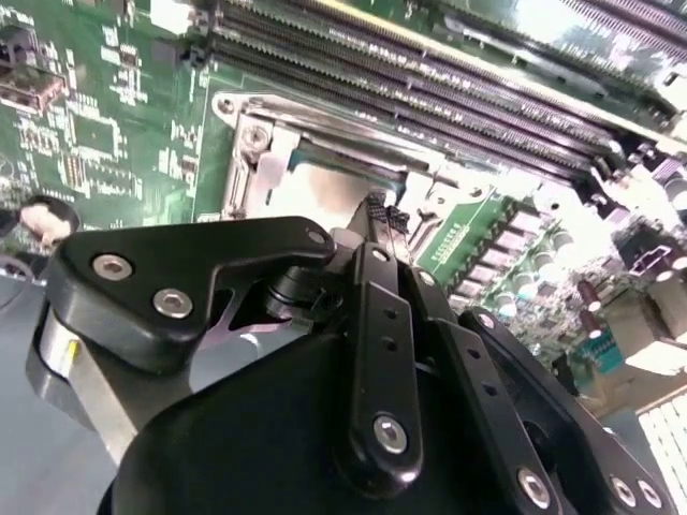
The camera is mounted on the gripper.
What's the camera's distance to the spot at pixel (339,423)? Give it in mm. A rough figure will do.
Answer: around 65 mm
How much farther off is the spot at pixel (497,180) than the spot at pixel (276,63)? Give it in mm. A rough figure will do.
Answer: around 26 mm
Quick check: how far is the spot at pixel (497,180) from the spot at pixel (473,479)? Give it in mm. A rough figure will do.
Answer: around 113 mm
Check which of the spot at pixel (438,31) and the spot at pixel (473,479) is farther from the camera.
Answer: the spot at pixel (438,31)
